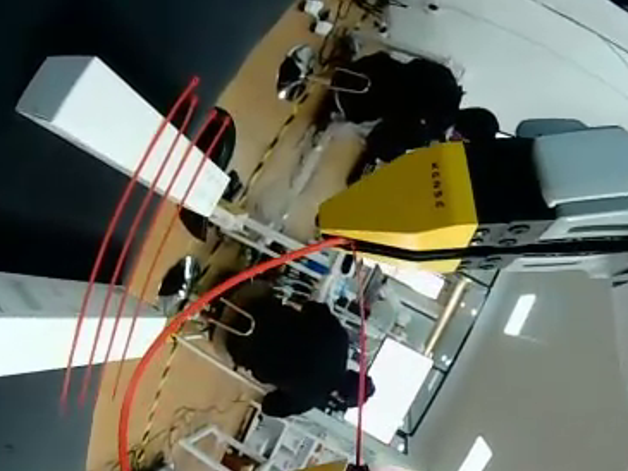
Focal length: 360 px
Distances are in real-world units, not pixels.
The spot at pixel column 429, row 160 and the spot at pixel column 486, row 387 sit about 4.69 metres from each other.
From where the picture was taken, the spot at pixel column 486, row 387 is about 3.85 metres away.
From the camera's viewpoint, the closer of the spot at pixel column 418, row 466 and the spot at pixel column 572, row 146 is the spot at pixel column 572, row 146.
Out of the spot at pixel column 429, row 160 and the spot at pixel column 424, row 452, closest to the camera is the spot at pixel column 429, row 160.
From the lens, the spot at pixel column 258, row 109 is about 1.94 metres away.
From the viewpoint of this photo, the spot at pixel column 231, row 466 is 3.77 metres away.
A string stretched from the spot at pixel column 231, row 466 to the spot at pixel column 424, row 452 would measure 2.75 metres.
